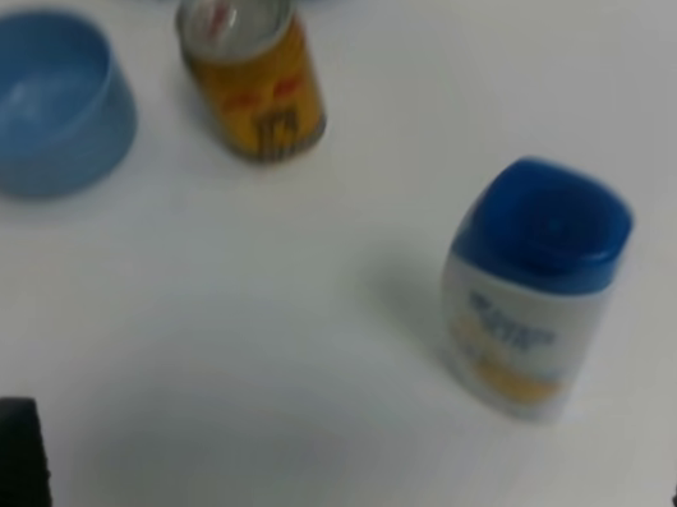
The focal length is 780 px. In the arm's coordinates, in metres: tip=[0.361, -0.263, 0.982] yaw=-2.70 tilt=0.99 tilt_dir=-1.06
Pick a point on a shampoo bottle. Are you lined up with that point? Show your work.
Shampoo bottle: at (534, 286)
Where the gripper would land if it went straight down: below the image
Gap right in the image ≈ 0.046 m
Gap up in the image ≈ 0.082 m
Image right, in the arm's axes = (cos(yaw), sin(yaw)) = (cos(-2.70), sin(-2.70)) = (-0.904, -0.427)
Image up, in the arm's axes = (-sin(yaw), cos(yaw)) = (0.427, -0.904)
Move = gap right · image right + gap up · image up = 0.046 · (-0.904, -0.427) + 0.082 · (0.427, -0.904) = (-0.007, -0.094) m
Target = tip + move = (0.361, -0.263) + (-0.007, -0.094) = (0.354, -0.357) m
Distance to move = √((-0.007)² + (-0.094)²) = 0.094 m
Lined up (within 0.02 m)? 0.094 ≥ 0.02, so no
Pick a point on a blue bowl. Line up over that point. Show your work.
Blue bowl: at (36, 101)
Where the gripper would land if it went straight down: below the image
Gap right in the image ≈ -0.215 m
Gap up in the image ≈ 0.316 m
Image right, in the arm's axes = (cos(yaw), sin(yaw)) = (cos(-2.70), sin(-2.70)) = (-0.904, -0.427)
Image up, in the arm's axes = (-sin(yaw), cos(yaw)) = (0.427, -0.904)
Move = gap right · image right + gap up · image up = -0.215 · (-0.904, -0.427) + 0.316 · (0.427, -0.904) = (0.329, -0.194) m
Target = tip + move = (0.361, -0.263) + (0.329, -0.194) = (0.690, -0.457) m
Distance to move = √(0.329² + (-0.194)²) = 0.382 m
Already lined up (within 0.02 m)? 0.382 ≥ 0.02, so no
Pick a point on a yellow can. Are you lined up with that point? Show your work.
Yellow can: at (251, 67)
Where the gripper would land if it went straight down: below the image
Gap right in the image ≈ -0.062 m
Gap up in the image ≈ 0.252 m
Image right, in the arm's axes = (cos(yaw), sin(yaw)) = (cos(-2.70), sin(-2.70)) = (-0.904, -0.427)
Image up, in the arm's axes = (-sin(yaw), cos(yaw)) = (0.427, -0.904)
Move = gap right · image right + gap up · image up = -0.062 · (-0.904, -0.427) + 0.252 · (0.427, -0.904) = (0.164, -0.201) m
Target = tip + move = (0.361, -0.263) + (0.164, -0.201) = (0.525, -0.464) m
Distance to move = √(0.164² + (-0.201)²) = 0.259 m
Lined up (within 0.02 m)? 0.259 ≥ 0.02, so no
